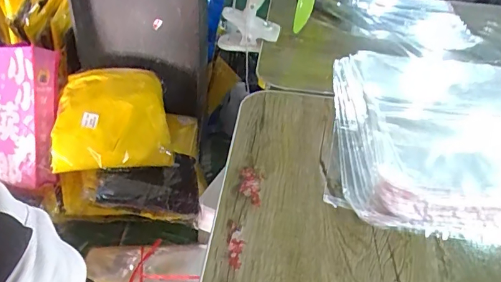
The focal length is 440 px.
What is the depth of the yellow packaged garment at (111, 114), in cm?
94.8
